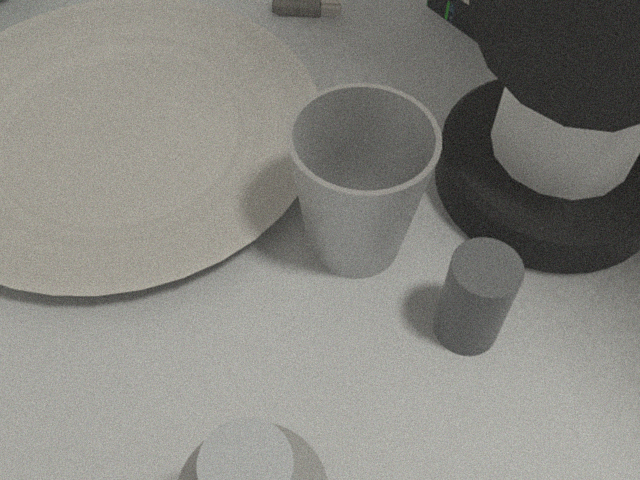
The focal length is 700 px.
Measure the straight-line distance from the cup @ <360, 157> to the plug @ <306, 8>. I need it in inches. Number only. 7.2
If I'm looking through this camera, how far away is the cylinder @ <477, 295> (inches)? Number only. 12.6
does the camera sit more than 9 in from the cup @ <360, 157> Yep.
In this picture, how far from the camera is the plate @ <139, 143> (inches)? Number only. 17.5
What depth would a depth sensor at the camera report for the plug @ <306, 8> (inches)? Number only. 20.5
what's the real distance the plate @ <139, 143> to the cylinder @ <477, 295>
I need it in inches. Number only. 9.5
